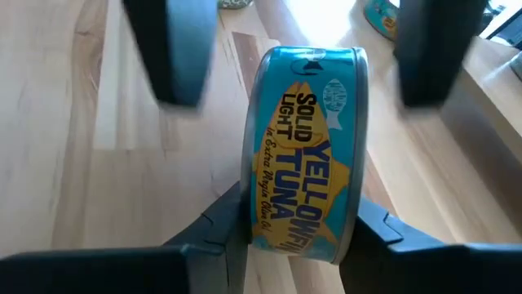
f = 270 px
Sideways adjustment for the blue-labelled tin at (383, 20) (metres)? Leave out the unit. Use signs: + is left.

-0.131

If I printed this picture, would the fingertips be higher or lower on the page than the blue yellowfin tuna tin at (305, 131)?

Lower.

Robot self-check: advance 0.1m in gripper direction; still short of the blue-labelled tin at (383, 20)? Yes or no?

Yes.

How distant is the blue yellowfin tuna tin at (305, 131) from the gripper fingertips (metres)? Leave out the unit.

0.045

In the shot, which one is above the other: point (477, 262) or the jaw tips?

The jaw tips.

